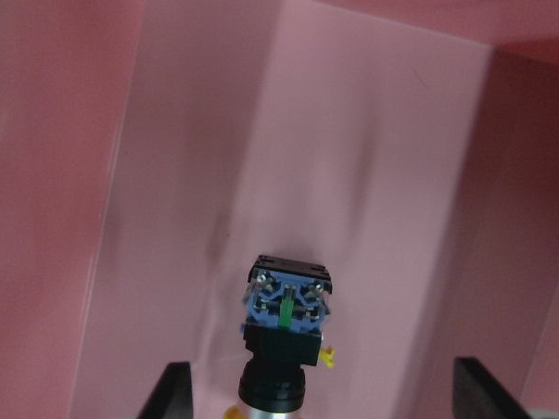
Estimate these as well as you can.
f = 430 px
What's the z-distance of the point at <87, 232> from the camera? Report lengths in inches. about 7.5 in
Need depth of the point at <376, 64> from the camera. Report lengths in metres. about 0.194 m
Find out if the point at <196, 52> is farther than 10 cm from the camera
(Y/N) Y
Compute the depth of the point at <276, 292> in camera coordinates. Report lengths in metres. about 0.175 m
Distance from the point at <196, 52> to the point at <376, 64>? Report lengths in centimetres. about 8.1 cm
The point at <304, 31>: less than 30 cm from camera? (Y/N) Y
